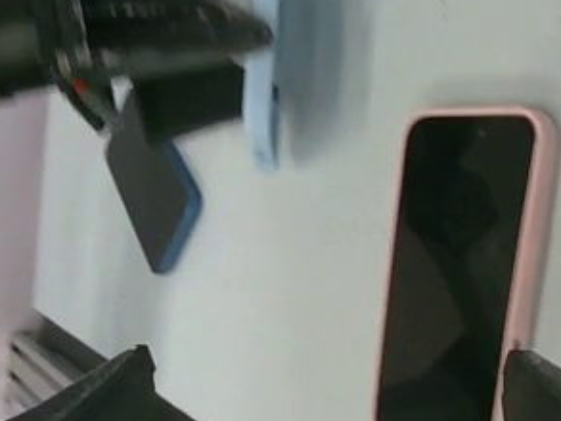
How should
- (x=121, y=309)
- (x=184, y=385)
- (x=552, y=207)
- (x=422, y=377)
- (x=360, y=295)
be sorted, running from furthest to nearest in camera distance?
(x=121, y=309)
(x=184, y=385)
(x=360, y=295)
(x=422, y=377)
(x=552, y=207)

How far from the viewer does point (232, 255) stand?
1.526 feet

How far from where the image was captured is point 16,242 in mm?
796

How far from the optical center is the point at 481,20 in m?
0.317

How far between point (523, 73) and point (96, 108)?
7.69 inches

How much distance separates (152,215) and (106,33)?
0.709ft

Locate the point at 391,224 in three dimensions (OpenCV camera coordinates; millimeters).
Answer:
(53, 7, 352)

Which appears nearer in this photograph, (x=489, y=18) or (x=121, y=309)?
(x=489, y=18)

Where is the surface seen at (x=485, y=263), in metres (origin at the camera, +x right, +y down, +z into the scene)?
(0.081, 0.021, 0.290)

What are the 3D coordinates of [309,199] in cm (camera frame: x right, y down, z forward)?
(1.6, -0.5, 40.5)

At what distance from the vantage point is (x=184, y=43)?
13.49 inches

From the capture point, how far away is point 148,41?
341mm

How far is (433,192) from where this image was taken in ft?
1.036

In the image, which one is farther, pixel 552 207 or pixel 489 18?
pixel 489 18

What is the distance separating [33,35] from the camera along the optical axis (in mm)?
360

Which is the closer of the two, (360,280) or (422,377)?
(422,377)

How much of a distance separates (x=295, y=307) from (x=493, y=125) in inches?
6.42

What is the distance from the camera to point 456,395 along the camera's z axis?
0.972 feet

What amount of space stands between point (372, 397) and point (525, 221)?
0.378 feet

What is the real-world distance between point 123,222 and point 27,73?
0.802 ft

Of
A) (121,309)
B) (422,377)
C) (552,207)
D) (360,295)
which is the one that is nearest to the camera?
(552,207)

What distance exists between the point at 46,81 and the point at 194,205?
0.488ft

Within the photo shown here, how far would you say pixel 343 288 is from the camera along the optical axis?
377mm
